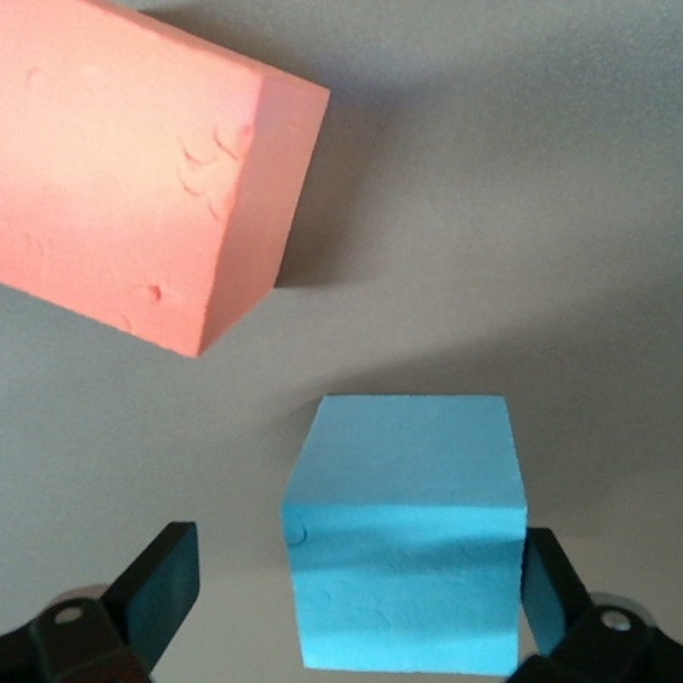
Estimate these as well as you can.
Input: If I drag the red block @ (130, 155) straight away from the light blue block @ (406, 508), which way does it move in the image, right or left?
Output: left
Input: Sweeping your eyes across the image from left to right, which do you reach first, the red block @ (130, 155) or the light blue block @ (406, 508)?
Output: the red block
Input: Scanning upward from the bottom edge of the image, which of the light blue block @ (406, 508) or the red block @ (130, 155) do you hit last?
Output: the red block
